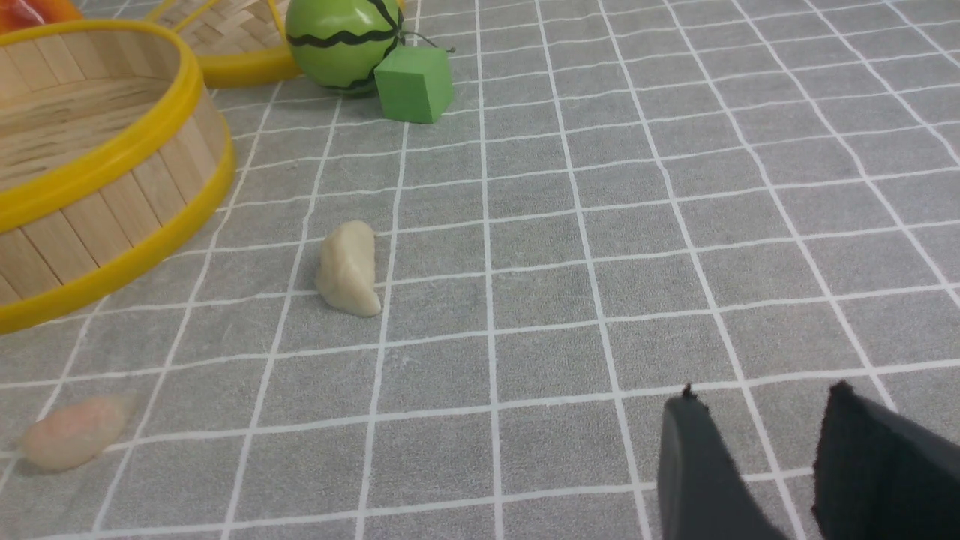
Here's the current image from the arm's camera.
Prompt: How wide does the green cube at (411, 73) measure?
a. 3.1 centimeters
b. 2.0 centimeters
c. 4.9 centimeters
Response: c. 4.9 centimeters

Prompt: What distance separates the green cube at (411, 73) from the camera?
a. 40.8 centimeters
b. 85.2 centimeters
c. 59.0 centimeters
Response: a. 40.8 centimeters

